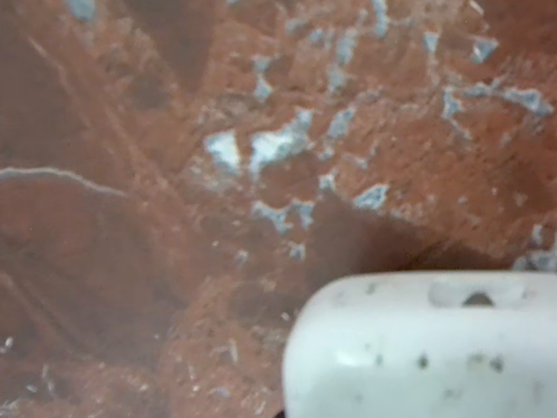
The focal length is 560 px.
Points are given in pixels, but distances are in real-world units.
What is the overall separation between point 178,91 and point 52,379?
68mm

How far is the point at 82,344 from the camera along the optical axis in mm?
134

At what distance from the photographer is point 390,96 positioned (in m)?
0.09

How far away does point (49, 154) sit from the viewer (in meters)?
0.12

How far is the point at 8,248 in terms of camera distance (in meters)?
0.13

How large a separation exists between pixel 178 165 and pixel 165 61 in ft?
0.06

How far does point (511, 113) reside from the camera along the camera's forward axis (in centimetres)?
7.7

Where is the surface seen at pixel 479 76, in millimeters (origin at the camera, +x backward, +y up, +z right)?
(-77, 18, 28)

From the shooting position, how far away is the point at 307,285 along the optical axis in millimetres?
106

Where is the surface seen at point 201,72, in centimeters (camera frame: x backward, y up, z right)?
(-9.8, 2.1, -1.1)

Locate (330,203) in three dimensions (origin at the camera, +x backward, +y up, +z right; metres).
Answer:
(-0.097, 0.001, 0.009)

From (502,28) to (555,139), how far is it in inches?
0.69

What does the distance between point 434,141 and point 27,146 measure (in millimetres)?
72

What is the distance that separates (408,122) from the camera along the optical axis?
85 mm

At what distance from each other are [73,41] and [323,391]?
0.217ft

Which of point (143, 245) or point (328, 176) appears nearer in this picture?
point (328, 176)

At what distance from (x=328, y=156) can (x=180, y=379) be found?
0.06 meters

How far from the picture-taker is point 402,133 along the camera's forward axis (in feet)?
0.28

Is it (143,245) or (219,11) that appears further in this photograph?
(143,245)

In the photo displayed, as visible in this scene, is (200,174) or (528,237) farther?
(200,174)

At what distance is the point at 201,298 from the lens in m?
0.12
